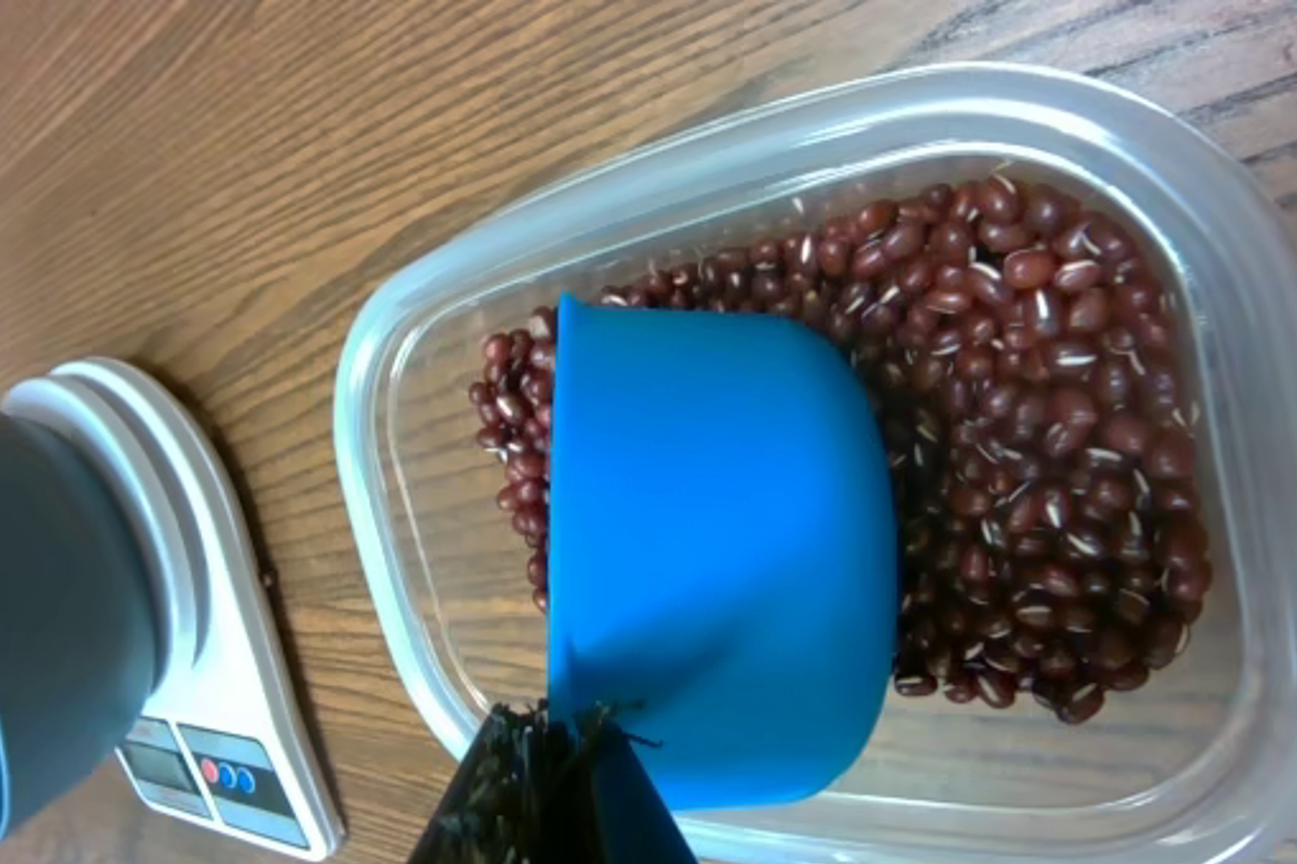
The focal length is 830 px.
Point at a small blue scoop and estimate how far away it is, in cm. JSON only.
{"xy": [724, 531], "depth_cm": 10.9}
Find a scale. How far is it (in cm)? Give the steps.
Pixel: (215, 753)
Edges: (89, 359), (247, 841)
Apparent span = √((247 − 89)² + (841 − 359)²) = 507 px
Physical span ≈ 21.8 cm
Distance = focal length × physical span / apparent span = 830 × 21.8 / 507 = 35.7 cm
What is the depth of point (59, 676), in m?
0.27
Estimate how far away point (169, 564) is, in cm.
30.1
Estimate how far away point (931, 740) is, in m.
0.19
